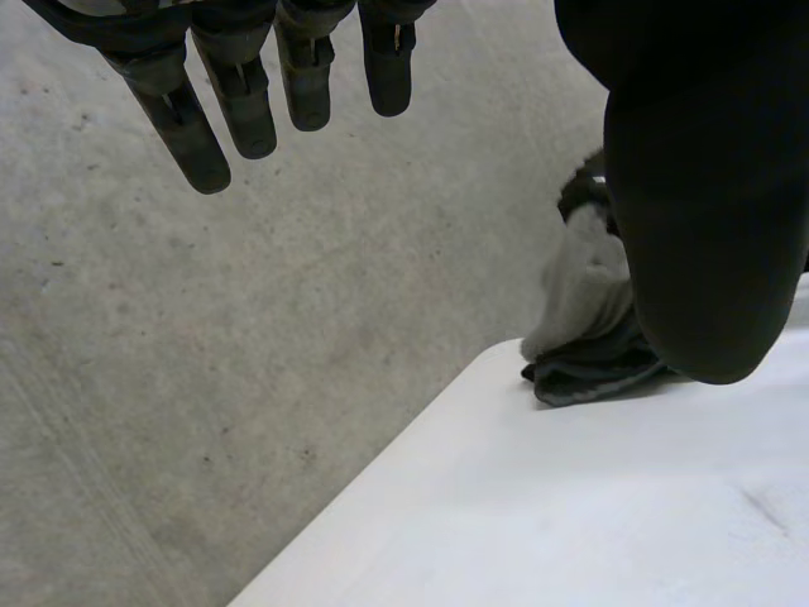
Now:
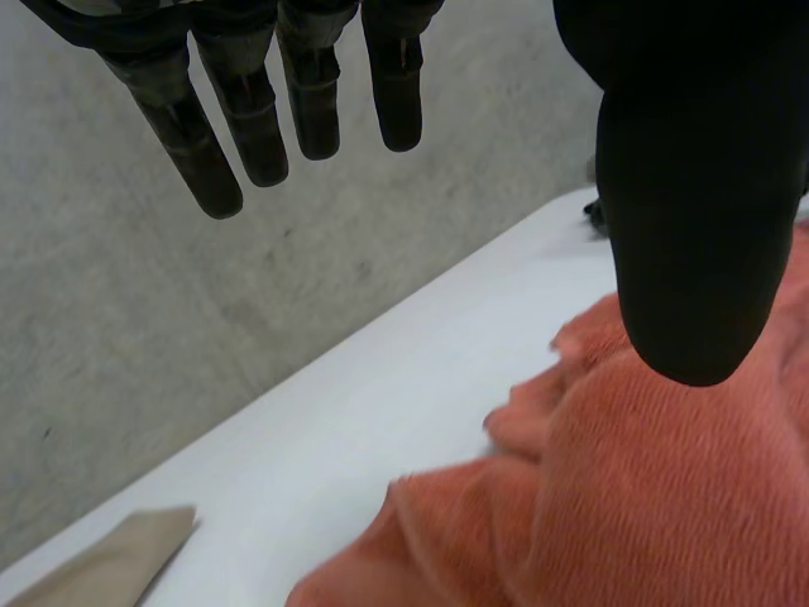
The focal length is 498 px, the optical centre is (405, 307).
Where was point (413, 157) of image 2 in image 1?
[349, 332]
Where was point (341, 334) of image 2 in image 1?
[290, 533]
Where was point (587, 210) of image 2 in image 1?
[525, 374]
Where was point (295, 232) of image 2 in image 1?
[233, 428]
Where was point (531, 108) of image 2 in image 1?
[452, 269]
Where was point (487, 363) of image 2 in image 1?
[469, 582]
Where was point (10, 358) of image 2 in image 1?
out of view
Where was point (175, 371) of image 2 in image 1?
out of view
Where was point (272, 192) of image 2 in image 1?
[207, 389]
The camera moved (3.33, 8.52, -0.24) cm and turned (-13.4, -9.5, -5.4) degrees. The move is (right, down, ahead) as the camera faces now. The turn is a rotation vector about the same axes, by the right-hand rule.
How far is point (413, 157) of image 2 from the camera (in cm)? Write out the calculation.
Same point in image 1: (349, 332)
Lens distortion: small
Corrected for the turn = (349, 332) rotated by (13.4, 9.5, 5.4) degrees = (435, 213)
Parallax in y = 213 - 157 = 56 px
Pixels from centre = 213 - 307 = -94 px
Depth = (focal length × move down - pixels from centre × move ahead) / parallax = (498 × 8.52 - (-94) × (-0.24)) / 56 = (4242.96 - 22.56) / 56 = 4220.4 / 56 = 75.4 cm
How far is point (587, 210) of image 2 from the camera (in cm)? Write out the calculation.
Same point in image 1: (525, 374)
Lens distortion: small
Corrected for the turn = (525, 374) rotated by (13.4, 9.5, 5.4) degrees = (614, 273)
Parallax in y = 273 - 210 = 63 px
Pixels from centre = 273 - 307 = -34 px
Depth = (focal length × move down - pixels from centre × move ahead) / parallax = (498 × 8.52 - (-34) × (-0.24)) / 63 = (4242.96 - 8.16) / 63 = 4234.8 / 63 = 67.2 cm
